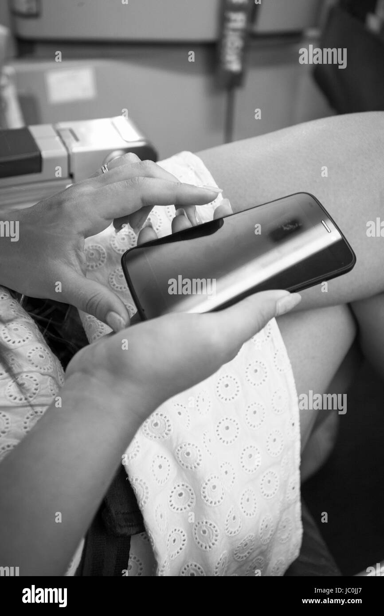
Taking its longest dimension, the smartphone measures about 13.3 cm.
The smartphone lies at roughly 47.5 cm from the camera.
